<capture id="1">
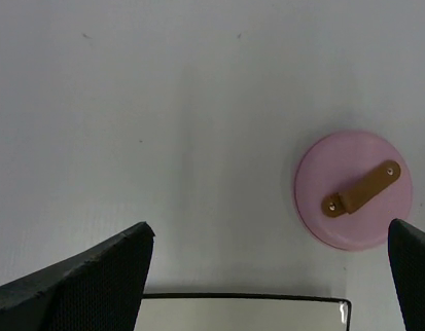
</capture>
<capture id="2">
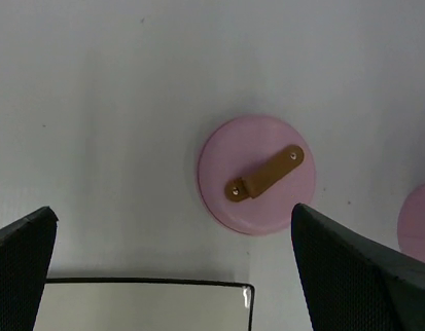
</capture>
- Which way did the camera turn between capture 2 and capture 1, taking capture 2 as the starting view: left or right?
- left
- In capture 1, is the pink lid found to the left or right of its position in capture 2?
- right
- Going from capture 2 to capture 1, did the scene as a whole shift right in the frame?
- yes
